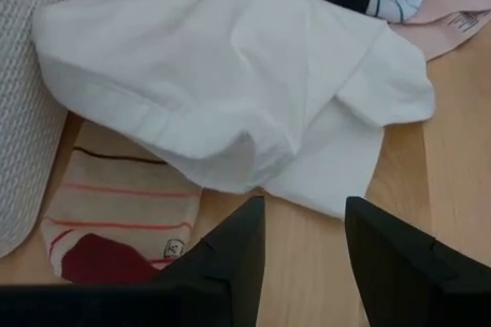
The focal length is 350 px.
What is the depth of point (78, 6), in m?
0.186
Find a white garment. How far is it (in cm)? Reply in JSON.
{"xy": [210, 66], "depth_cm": 17.7}
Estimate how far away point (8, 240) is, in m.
0.168
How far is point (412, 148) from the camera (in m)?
0.233
